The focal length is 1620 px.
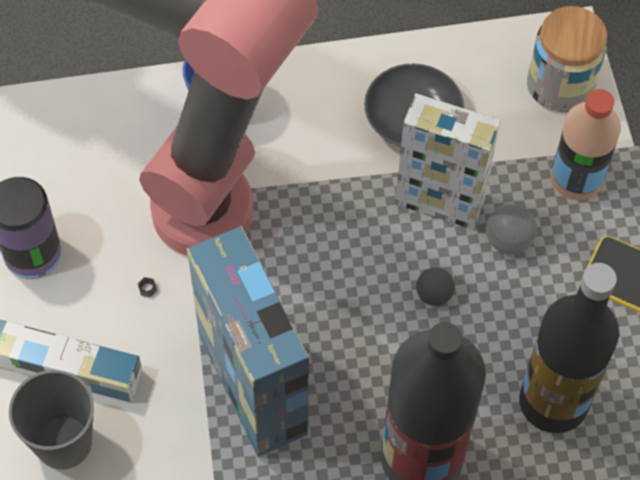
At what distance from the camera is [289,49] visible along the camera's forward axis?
144.1cm

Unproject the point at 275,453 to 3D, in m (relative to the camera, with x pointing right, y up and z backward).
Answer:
(-0.047, -0.226, -1.717)

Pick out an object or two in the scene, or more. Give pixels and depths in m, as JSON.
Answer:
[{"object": "ball", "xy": [435, 286], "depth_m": 1.764}, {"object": "bottle", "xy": [571, 354], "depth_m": 1.560}]

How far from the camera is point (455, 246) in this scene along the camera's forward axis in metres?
1.833

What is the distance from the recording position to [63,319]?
5.861 ft

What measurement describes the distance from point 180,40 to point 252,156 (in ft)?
1.104

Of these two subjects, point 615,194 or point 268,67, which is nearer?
point 268,67

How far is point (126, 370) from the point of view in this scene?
1.714 meters

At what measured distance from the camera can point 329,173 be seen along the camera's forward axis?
6.153ft

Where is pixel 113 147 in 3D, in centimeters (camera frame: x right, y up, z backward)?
(-24.1, 10.8, -188.8)

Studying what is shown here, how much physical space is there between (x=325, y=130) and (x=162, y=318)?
30.3 centimetres

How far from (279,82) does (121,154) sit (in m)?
0.208

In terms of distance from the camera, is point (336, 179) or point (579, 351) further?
point (336, 179)

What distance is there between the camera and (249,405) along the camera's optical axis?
1.614m

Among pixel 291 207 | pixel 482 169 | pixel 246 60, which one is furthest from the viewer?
pixel 291 207

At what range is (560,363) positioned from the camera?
1.577 meters

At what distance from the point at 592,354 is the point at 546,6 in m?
1.383

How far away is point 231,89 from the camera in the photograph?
145.9 cm
